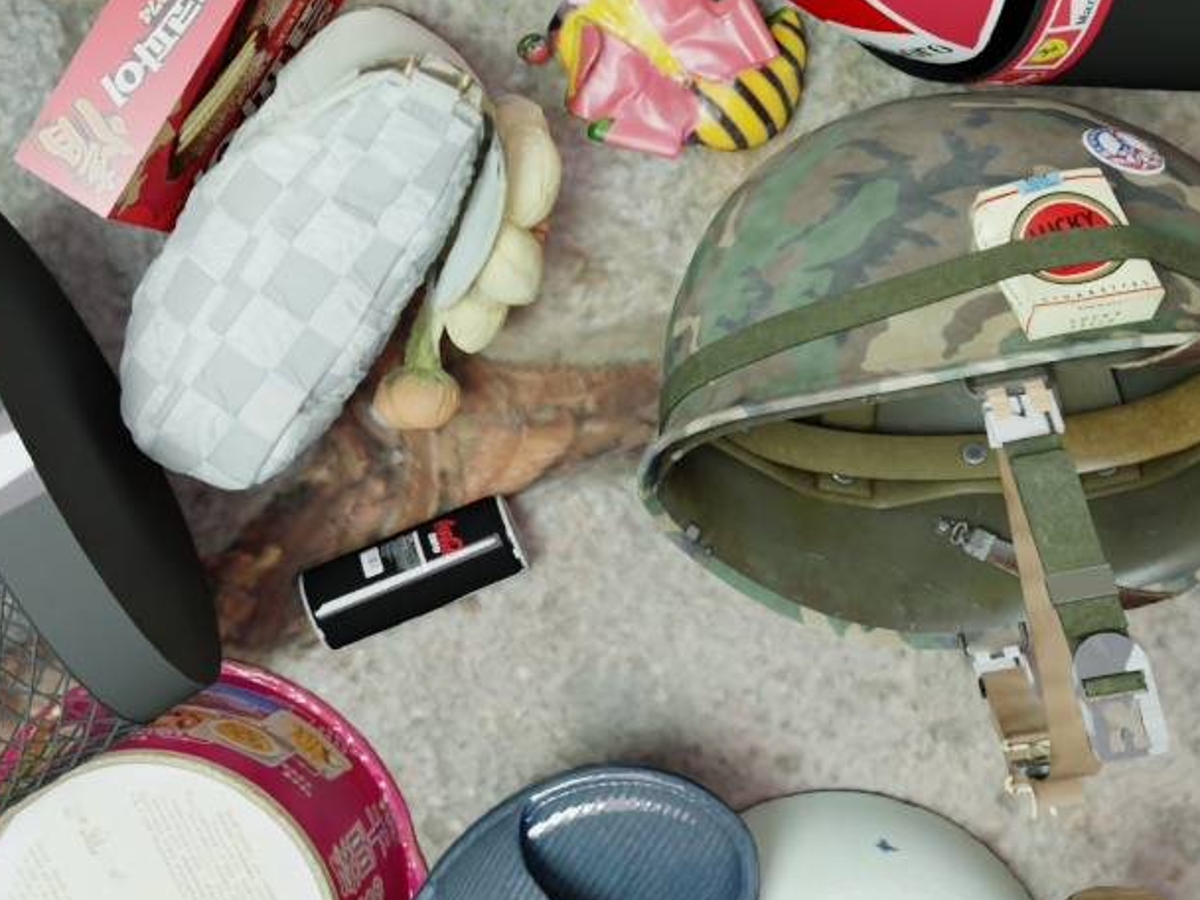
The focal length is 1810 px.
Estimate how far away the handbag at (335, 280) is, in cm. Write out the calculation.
Edges: (470, 65), (164, 467)
True size ≈ 17.7 cm
Size in the image = √((470 - 164)² + (467 - 65)²) = 505 px
Depth = focal length · true size / size in the image = 1810 · 17.7 / 505 = 63.4 cm
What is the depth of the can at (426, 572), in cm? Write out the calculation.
Edges: (307, 616), (517, 529)
True size ≈ 8.3 cm
Size in the image = √((517 - 307)² + (616 - 529)²) = 227 px
Depth = focal length · true size / size in the image = 1810 · 8.3 / 227 = 66.2 cm
